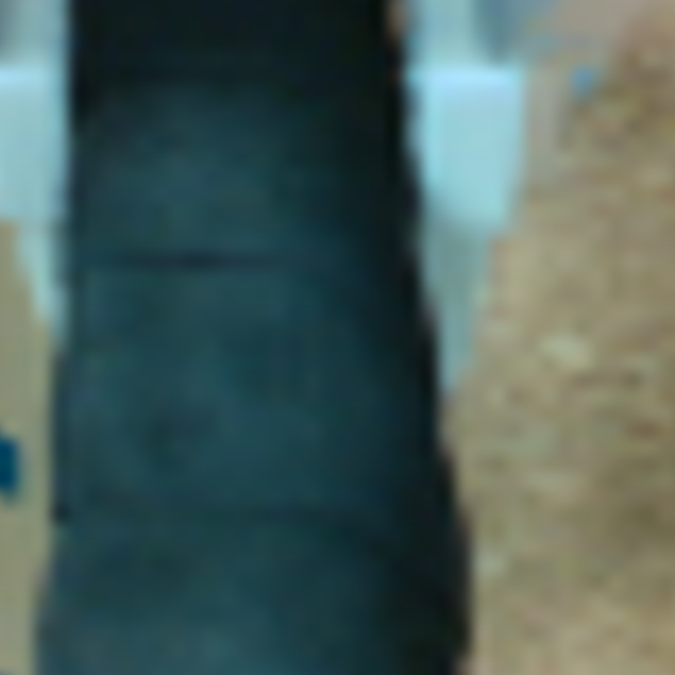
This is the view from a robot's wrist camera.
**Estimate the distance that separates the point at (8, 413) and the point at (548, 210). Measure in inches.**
About 3.9 inches, straight-line.

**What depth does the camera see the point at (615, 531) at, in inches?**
I'd say 10.7 inches.

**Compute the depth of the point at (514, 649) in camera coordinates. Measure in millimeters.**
271 millimeters, roughly.

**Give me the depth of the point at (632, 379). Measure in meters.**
Maybe 0.281 meters.

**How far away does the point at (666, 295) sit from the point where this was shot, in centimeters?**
Looks like 28.4 centimeters.

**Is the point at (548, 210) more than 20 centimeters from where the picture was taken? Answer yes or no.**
Yes

